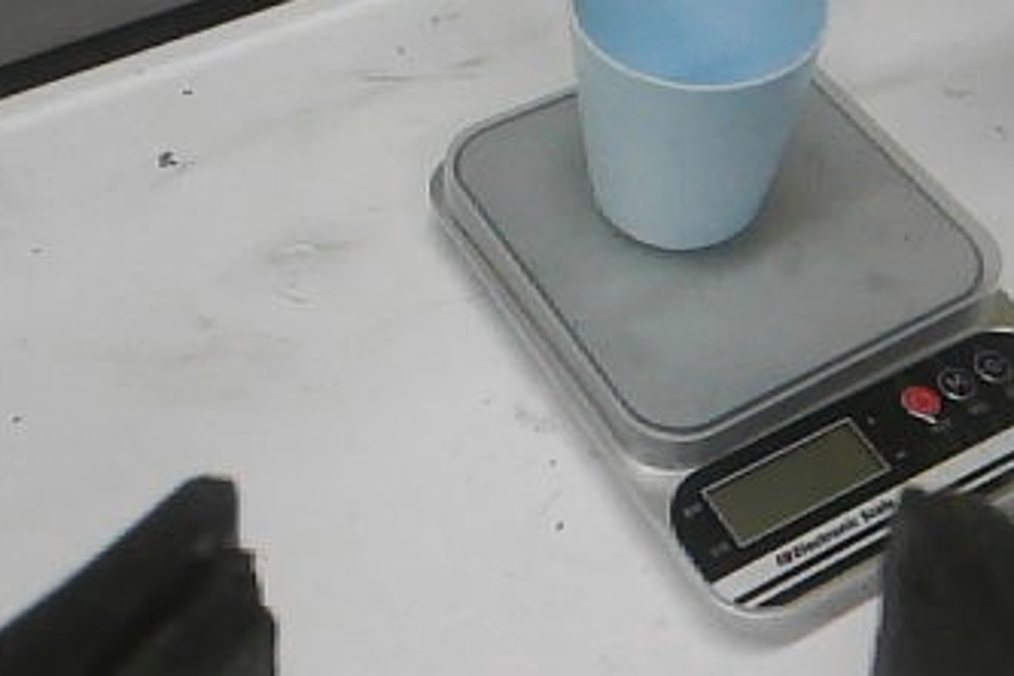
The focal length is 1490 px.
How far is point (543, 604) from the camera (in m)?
0.430
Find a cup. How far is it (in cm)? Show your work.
Pixel: (698, 16)
Edge pixels: (580, 85), (808, 85)
Size in pixels = 808 − 580 = 228 px
Physical size ≈ 6.4 cm
Depth = focal length × physical size ÷ size in pixels = 1490 × 6.4 ÷ 228 = 41.8 cm
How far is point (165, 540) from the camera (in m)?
0.103
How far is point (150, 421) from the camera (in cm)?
46.8
